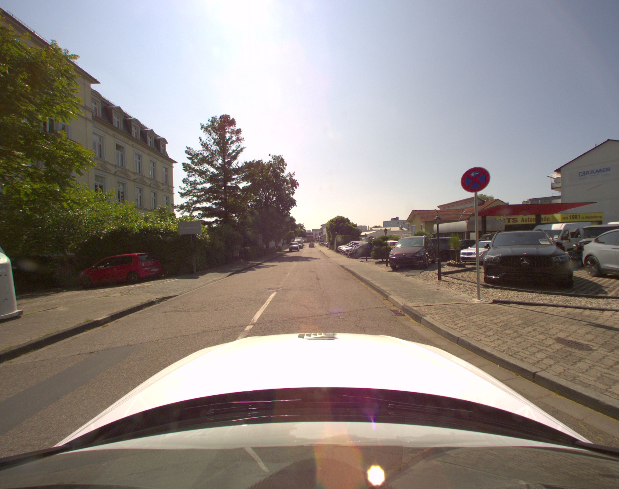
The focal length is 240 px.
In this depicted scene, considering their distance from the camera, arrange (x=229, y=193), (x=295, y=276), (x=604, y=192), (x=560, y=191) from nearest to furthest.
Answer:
(x=295, y=276) → (x=229, y=193) → (x=604, y=192) → (x=560, y=191)

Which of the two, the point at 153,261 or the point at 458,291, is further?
the point at 153,261

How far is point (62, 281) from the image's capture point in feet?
45.4

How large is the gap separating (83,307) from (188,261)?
767 centimetres

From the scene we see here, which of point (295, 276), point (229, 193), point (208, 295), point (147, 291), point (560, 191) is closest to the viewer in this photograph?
point (208, 295)

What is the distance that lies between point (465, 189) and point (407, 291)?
3124 mm

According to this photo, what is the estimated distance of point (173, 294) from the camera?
7833 millimetres

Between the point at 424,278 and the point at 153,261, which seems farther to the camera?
the point at 153,261

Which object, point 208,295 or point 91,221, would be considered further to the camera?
point 91,221

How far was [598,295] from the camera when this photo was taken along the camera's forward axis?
511 cm

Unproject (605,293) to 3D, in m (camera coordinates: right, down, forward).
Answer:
(7.15, 1.16, 5.64)

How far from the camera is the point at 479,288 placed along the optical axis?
6.75 metres

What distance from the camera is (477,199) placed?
1608 inches

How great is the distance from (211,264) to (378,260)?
40.2 ft

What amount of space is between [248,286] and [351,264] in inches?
391

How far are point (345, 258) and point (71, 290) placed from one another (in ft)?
71.0

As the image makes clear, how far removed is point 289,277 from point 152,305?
5.60m

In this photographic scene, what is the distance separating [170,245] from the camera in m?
13.7

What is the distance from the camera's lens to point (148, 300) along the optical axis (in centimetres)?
670

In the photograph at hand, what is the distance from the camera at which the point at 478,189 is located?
18.5 ft

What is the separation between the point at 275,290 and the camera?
792 centimetres

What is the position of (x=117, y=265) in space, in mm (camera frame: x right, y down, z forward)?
(-9214, 989, 11645)

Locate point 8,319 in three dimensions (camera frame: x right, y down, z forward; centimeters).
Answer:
(-624, 154, 510)
